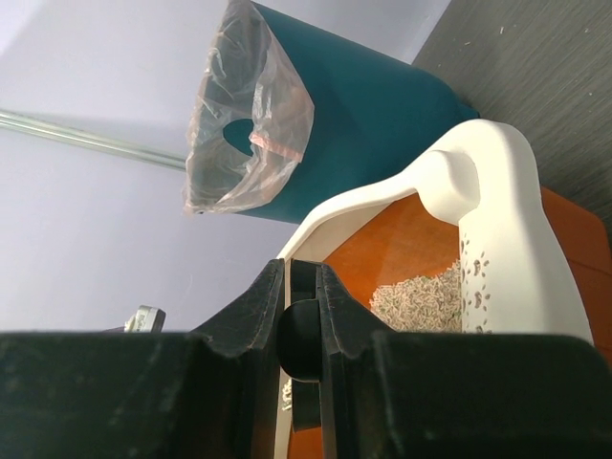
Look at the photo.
distance from the surface at column 3, row 217 to the surface at column 367, row 172: 84 centimetres.
camera depth of the surface at column 446, row 258: 36 centimetres.
estimated 3D distance, the surface at column 132, row 53 to the surface at column 124, row 243: 40 centimetres.
the surface at column 124, row 243 depth: 85 centimetres.
more distant: the surface at column 33, row 378 or the surface at column 367, row 172: The surface at column 367, row 172.
range the surface at column 446, row 258 to the surface at column 33, row 378: 37 centimetres.
the surface at column 132, row 53 distance from lens: 70 centimetres.
nearest pick (the surface at column 163, row 39, the surface at column 3, row 217): The surface at column 163, row 39.
